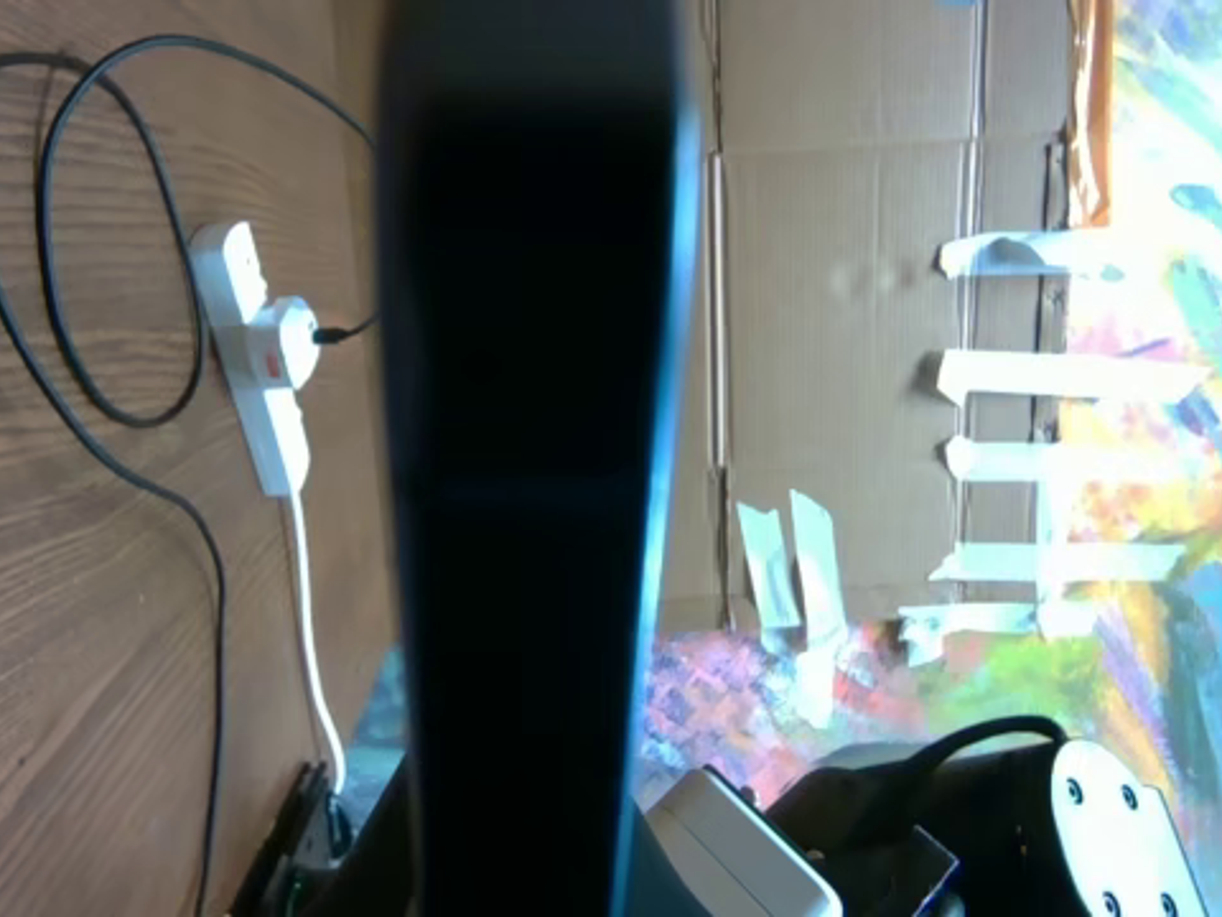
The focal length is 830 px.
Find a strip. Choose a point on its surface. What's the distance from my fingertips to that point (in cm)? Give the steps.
Where the fingertips would meet: at (515, 753), depth ≈ 9.5 cm
Strip: at (976, 370), depth ≈ 104.0 cm
Forward = object depth - fingertip depth = 104.0 - 9.5 = 94.5 cm
Right of the fingertips ≈ 57.3 cm
Down from the fingertips ≈ -14.6 cm
Total distance = √(forward² + right² + down²) = √(94.5² + 57.3² + (-14.6)²) = 111.5 cm
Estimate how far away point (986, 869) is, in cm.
22.1
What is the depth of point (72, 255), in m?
0.392
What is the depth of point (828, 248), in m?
1.010
